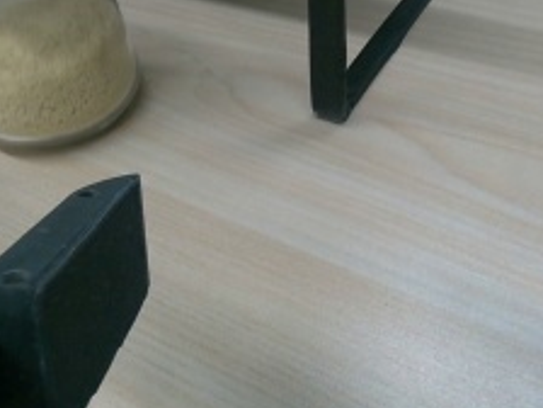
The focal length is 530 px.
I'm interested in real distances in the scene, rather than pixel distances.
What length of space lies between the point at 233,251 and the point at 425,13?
0.419ft

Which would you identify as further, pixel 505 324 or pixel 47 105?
pixel 47 105

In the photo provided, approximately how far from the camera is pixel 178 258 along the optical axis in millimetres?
119

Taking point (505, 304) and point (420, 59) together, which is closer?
point (505, 304)

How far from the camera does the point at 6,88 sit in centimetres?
13.4

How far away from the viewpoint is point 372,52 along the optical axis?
0.170 m

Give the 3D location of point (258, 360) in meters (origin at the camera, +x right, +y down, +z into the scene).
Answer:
(-0.002, 0.029, 0.101)

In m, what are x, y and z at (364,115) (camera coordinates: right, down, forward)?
(0.027, -0.026, 0.150)

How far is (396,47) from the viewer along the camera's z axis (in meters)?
0.174

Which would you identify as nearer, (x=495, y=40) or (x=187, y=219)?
(x=187, y=219)

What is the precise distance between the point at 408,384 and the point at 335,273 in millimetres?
27

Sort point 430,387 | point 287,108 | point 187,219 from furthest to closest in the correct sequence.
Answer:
point 287,108
point 187,219
point 430,387

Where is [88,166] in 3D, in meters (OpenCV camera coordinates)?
(-0.049, -0.010, 0.143)

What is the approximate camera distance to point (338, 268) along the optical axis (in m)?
0.114

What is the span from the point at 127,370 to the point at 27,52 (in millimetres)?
81

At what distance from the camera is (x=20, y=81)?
0.438 ft

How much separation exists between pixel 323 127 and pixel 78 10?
0.232 feet

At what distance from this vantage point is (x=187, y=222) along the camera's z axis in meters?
0.126

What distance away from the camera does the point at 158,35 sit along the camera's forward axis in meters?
0.193

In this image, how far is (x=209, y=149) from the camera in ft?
0.473

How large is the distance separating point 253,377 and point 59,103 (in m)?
0.088

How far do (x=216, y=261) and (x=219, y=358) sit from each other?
2.3 cm

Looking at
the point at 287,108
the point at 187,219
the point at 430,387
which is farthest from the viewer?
the point at 287,108
